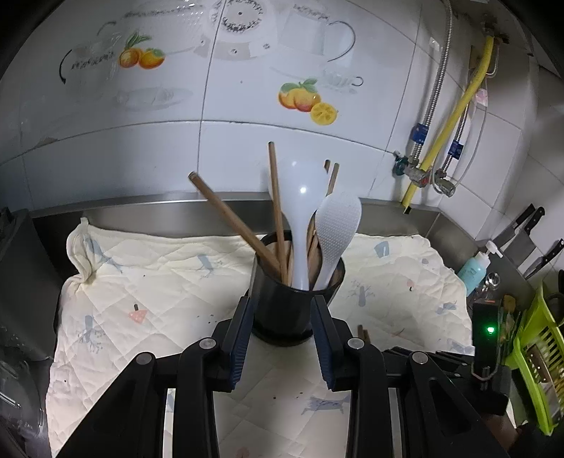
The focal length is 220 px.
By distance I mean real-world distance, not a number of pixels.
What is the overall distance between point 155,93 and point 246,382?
1.208 ft

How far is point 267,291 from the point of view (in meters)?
0.216

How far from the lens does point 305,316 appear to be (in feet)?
0.737

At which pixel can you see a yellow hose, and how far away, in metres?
[438, 146], 0.364 metres

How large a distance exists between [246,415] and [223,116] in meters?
0.362

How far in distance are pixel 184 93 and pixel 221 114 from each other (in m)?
0.060

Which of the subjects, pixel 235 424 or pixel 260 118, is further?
pixel 260 118

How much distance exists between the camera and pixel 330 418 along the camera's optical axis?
17.6 centimetres

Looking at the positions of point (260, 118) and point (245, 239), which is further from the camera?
point (260, 118)

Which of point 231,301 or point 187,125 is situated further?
point 231,301

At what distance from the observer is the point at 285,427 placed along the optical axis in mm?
163

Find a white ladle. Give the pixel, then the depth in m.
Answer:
(299, 183), 0.267 m

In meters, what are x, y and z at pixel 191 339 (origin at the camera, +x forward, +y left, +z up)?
(0.231, 0.113, -0.136)

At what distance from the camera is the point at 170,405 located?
6.05 inches

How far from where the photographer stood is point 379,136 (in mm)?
351

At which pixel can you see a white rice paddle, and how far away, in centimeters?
(336, 218), 24.6 centimeters

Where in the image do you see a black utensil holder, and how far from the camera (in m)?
(292, 300), 0.207 m

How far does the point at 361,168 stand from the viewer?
38.4cm

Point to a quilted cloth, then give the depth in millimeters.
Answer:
(157,282), 285 millimeters

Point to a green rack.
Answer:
(537, 353)

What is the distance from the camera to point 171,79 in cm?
20.1

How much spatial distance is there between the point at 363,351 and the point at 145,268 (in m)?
0.334

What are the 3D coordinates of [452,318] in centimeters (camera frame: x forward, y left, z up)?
(33.1, -36.4, -18.1)
